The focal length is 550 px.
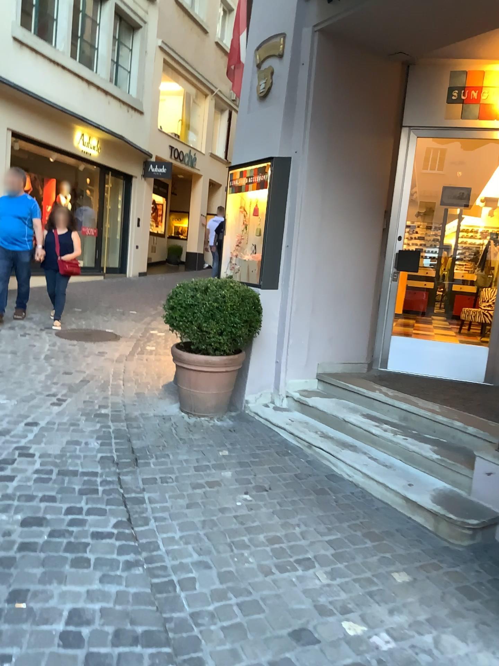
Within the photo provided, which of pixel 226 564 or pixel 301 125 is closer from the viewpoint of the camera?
pixel 226 564

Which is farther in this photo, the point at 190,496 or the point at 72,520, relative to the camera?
the point at 190,496

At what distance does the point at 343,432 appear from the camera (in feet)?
11.9

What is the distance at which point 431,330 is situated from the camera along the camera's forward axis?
4859 millimetres

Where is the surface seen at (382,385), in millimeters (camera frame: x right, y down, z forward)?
(1016, 451, 4219)

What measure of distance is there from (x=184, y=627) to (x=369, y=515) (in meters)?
1.24

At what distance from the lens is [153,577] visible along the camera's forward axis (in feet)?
6.95

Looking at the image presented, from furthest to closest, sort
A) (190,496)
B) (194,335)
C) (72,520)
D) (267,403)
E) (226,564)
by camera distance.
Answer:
1. (267,403)
2. (194,335)
3. (190,496)
4. (72,520)
5. (226,564)

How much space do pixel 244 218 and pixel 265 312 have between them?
830 millimetres

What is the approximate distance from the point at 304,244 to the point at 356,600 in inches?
103

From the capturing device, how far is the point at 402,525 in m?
2.72

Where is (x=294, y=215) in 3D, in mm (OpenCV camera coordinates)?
(334, -811, 4102)

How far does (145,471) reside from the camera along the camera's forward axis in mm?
3059

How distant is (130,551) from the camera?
2.27m

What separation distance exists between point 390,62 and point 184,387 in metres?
3.01

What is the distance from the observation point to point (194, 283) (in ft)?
13.2

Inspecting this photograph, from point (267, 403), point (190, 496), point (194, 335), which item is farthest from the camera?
point (267, 403)

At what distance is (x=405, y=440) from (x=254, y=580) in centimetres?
151

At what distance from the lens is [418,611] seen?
2.09 meters

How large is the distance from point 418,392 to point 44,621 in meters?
2.93

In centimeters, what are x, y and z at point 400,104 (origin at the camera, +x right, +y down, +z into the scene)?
(124, -181, 453)

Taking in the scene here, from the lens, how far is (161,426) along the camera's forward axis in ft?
12.4

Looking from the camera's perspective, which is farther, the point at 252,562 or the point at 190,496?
the point at 190,496
